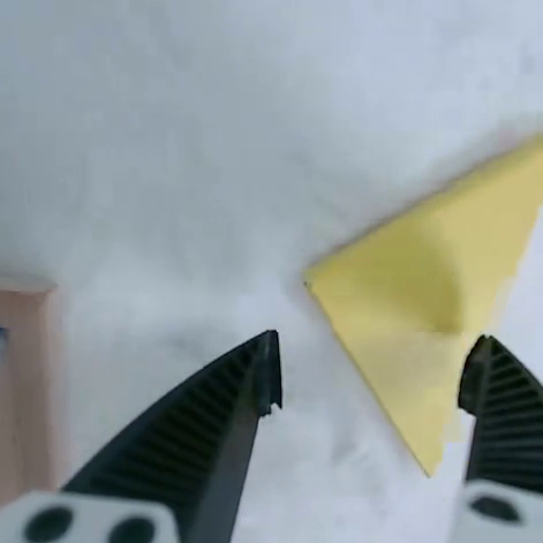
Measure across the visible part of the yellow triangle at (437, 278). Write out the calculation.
Actual size ~ 4.6 cm
Edges: (352, 244), (498, 302)
Size in pixels = sqrt((498 - 352)**2 + (302 - 244)**2) = 157 px
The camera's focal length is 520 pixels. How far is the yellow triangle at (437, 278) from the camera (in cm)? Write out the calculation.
Distance = focal length * actual size / size in pixels = 520 * 4.6 / 157 = 15.2 cm
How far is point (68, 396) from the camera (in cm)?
15.6
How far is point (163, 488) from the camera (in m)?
0.085
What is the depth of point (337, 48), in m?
0.130
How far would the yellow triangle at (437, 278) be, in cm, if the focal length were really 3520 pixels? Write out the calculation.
Distance = focal length * actual size / size in pixels = 3520 * 4.6 / 157 = 103.1 cm
